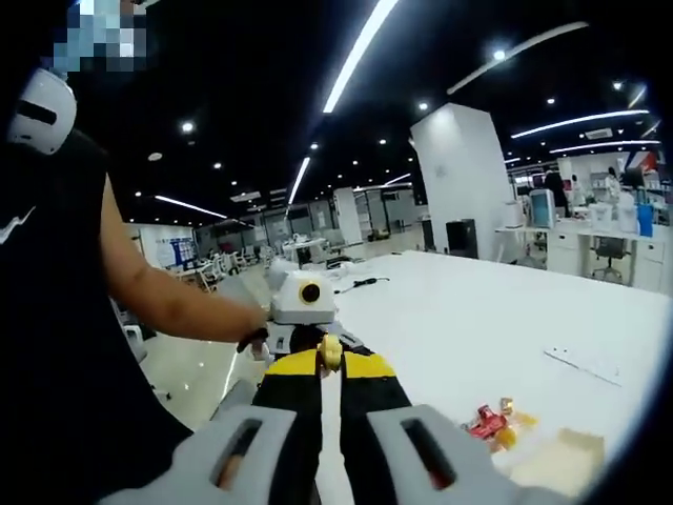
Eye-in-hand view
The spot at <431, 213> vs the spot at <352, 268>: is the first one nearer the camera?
no
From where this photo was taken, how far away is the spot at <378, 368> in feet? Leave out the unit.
0.3
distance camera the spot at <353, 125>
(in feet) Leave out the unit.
10.4
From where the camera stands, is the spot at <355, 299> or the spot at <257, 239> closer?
spot at <355, 299>
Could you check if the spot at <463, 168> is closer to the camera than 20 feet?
yes
